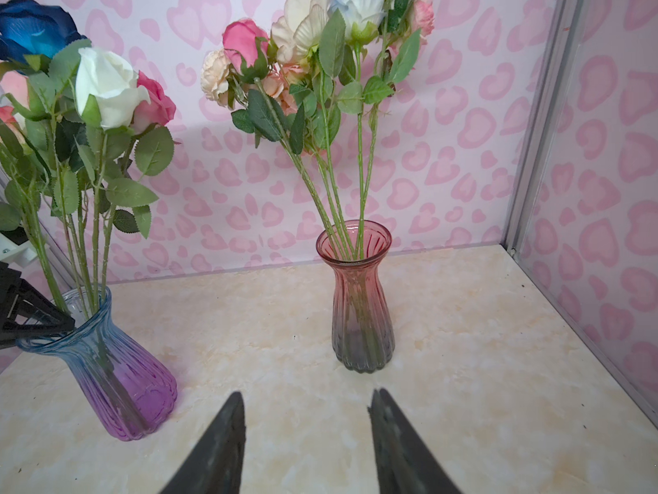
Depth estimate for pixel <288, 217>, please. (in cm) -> about 67.7 cm
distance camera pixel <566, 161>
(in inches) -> about 21.1 in
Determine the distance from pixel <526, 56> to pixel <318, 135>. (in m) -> about 0.428 m
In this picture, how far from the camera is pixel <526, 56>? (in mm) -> about 515 mm
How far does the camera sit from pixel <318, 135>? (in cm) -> about 35.9 cm
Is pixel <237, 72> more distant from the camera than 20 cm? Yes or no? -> yes
